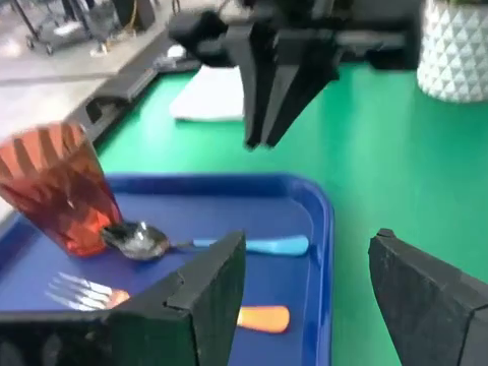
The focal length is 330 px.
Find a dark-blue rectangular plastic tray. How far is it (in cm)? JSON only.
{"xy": [272, 204], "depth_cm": 38.4}
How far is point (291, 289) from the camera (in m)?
0.303
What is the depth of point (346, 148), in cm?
45.2
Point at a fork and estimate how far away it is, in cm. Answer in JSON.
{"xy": [83, 295], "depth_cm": 32.4}
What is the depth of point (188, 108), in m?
0.584
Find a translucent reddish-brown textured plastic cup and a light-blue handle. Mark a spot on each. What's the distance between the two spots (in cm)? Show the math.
Translucent reddish-brown textured plastic cup: at (69, 192), depth ≈ 31.2 cm
Light-blue handle: at (291, 245), depth ≈ 33.0 cm
Difference across the image ≈ 21.9 cm
Depth difference = 33.0 − 31.2 = 1.8 cm
Distance = √(difference across the image² + depth difference²) = √(21.9² + 1.8²) = 22.0 cm
